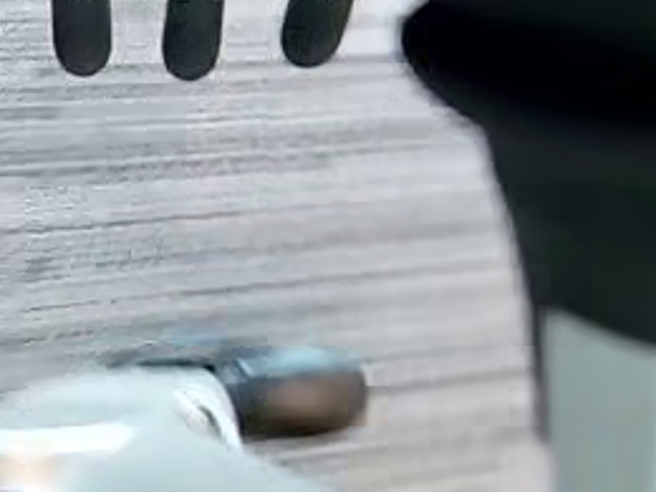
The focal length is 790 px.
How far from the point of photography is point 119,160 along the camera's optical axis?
0.57 m

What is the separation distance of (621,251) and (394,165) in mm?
590

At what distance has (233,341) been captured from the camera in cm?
59.2

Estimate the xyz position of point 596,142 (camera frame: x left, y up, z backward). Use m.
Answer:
(-0.019, 0.008, -0.061)

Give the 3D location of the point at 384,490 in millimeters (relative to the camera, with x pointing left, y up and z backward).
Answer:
(-39, -185, -628)

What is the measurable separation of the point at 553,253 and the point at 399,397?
22.76 inches

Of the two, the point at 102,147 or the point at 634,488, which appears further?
the point at 102,147

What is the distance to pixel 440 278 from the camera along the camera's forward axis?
66.1cm

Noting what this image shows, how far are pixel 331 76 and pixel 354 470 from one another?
30.7 centimetres

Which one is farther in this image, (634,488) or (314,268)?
(314,268)

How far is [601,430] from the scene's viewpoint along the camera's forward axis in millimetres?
88

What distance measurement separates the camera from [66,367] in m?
0.54

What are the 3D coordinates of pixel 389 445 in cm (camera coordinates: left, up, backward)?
(-4.4, -15.2, -63.2)

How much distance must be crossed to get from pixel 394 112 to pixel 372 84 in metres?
0.03

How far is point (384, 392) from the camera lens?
0.64 metres

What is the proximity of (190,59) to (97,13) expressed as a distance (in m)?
0.03

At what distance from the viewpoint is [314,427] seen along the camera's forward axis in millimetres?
599

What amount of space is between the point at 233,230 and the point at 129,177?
8.9 cm

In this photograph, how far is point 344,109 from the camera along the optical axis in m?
0.64

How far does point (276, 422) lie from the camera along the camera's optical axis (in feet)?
1.92
